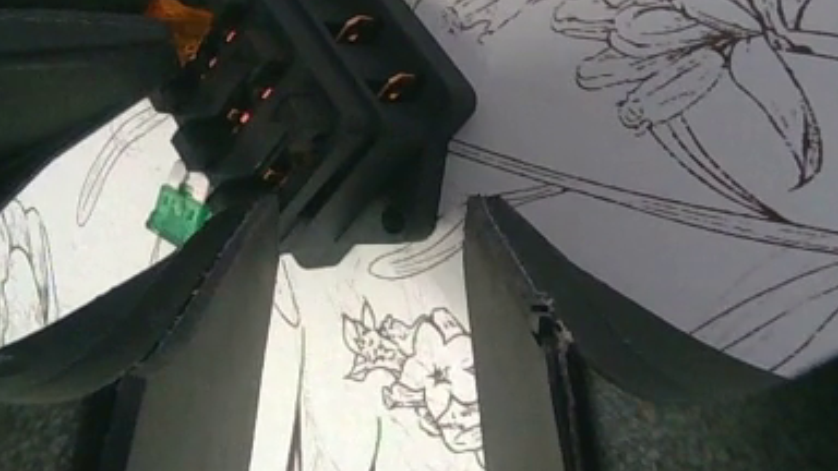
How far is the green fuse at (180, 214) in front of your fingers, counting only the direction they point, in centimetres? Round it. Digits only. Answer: 3
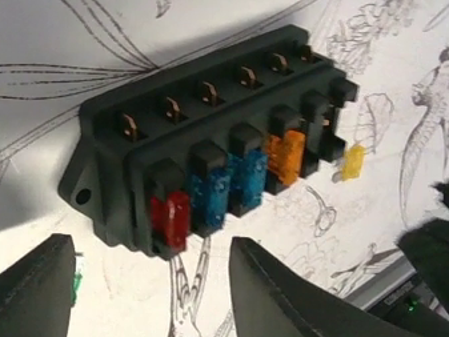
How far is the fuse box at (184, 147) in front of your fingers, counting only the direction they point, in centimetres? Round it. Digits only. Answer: 2
